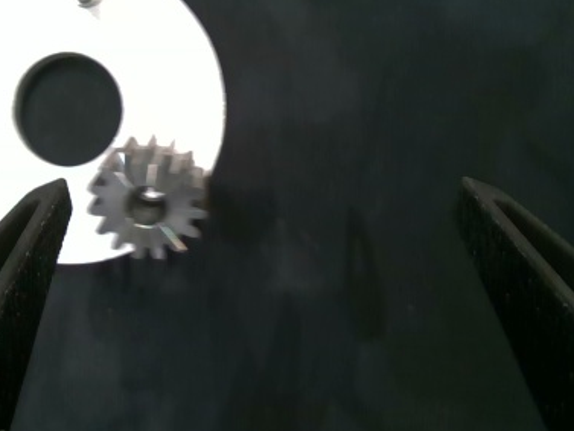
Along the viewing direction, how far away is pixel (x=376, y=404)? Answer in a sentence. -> Along the camera's viewing axis, pixel (x=376, y=404) is 9.2 inches out.
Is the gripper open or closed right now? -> It is open.
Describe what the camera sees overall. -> A bright white round plate with a dark circular hole sits at the upper left on a dark surface, partly out of view. A grey toothed metal gear is at its lower right edge. Two black gripper fingers reach in from the left and right sides, and the rest of the surface between them looks mostly empty.
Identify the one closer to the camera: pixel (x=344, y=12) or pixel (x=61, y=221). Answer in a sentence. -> Of pixel (x=61, y=221) and pixel (x=344, y=12), the one nearer the lens is pixel (x=61, y=221).
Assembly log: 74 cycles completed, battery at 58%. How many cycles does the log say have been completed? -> The log says 74 cycles have been completed.
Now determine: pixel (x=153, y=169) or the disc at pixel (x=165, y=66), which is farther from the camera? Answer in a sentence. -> Depth comparison of pixel (x=153, y=169) and the disc at pixel (x=165, y=66): the farther is the disc at pixel (x=165, y=66).
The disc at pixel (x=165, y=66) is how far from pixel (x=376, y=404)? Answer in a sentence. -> Measured in 3D, the distance from pixel (x=376, y=404) to the disc at pixel (x=165, y=66) is 7.1 inches.
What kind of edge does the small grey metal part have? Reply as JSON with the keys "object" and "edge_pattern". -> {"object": "small grey metal part", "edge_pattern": "evenly spaced teeth all the way around"}
